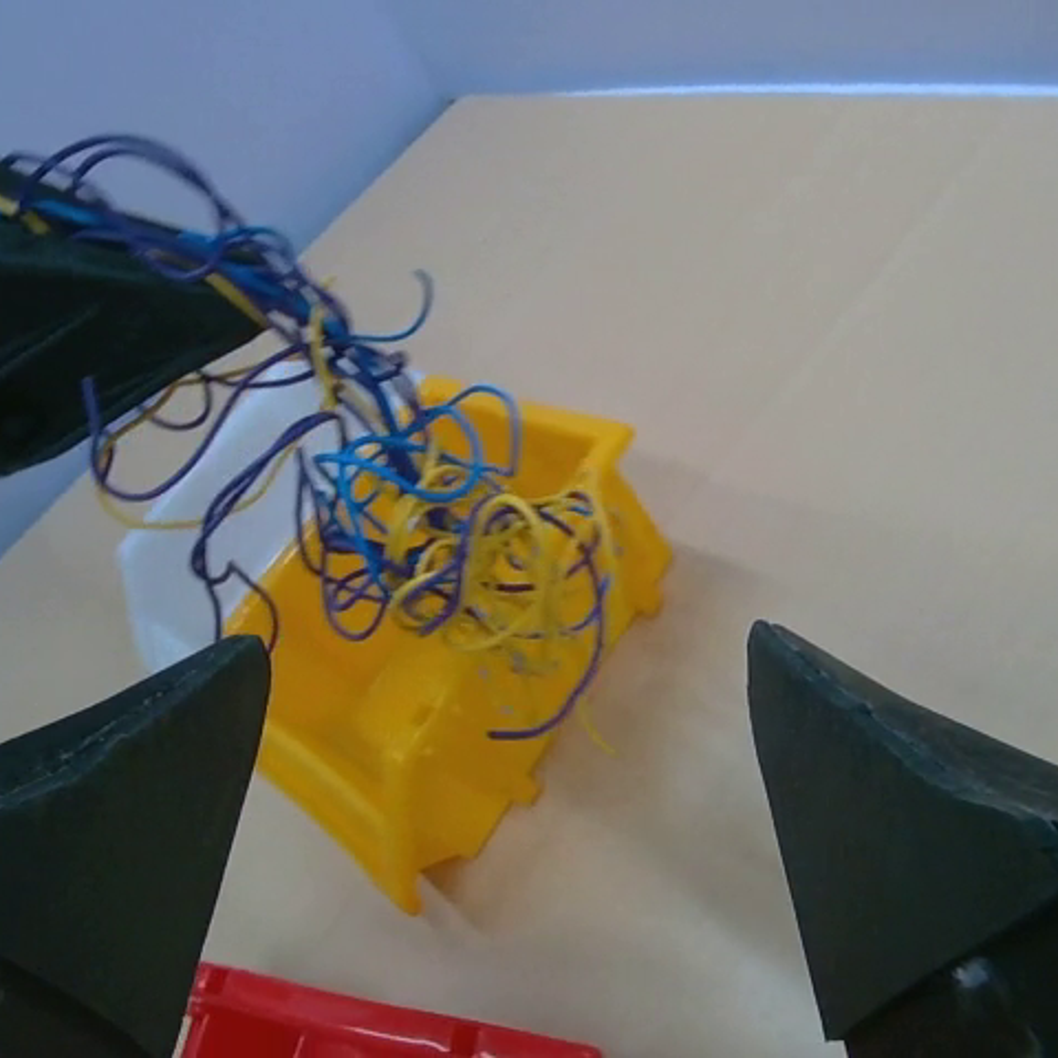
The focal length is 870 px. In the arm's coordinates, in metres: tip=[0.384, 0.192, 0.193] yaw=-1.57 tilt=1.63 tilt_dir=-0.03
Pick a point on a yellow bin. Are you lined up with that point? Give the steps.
Yellow bin: pixel (358, 728)
Where the gripper would land, going straight down: (770, 951)
Gap right in the picture ≈ -0.161 m
Gap up in the picture ≈ 0.116 m
Picture right, in the arm's axes = (cos(yaw), sin(yaw)) = (cos(-1.57), sin(-1.57)) = (0.001, -1.000)
Picture up, in the arm's axes = (-sin(yaw), cos(yaw)) = (1.000, 0.001)
Move = gap right · picture right + gap up · picture up = -0.161 · (0.001, -1.000) + 0.116 · (1.000, 0.001) = (0.116, 0.161) m
New position = tip + move = (0.384, 0.192) + (0.116, 0.161) = (0.500, 0.353) m
Length of the move = √(0.116² + 0.161²) = 0.198 m
Lined up (within 0.02 m)? 0.198 ≥ 0.02, so no
